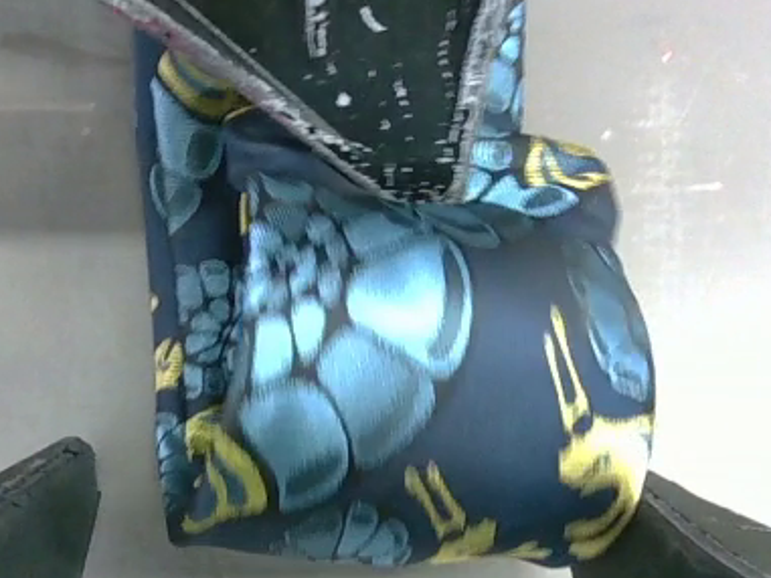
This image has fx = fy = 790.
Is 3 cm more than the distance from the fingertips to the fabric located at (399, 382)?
nope

